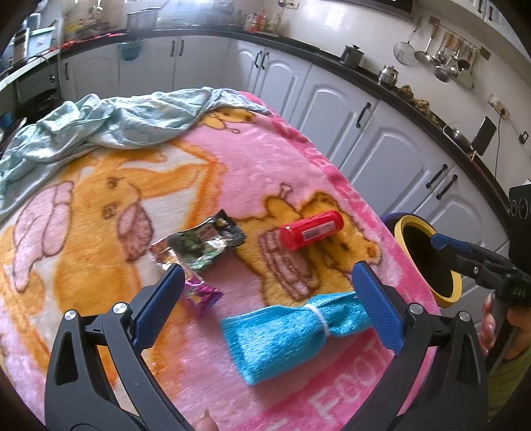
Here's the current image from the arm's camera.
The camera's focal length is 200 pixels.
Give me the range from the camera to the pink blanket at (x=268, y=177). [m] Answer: 0.323
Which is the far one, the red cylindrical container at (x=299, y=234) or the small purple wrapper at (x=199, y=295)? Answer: red cylindrical container
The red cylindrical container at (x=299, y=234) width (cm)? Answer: 3.1
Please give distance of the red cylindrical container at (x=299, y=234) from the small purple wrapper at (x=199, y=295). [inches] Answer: 5.1
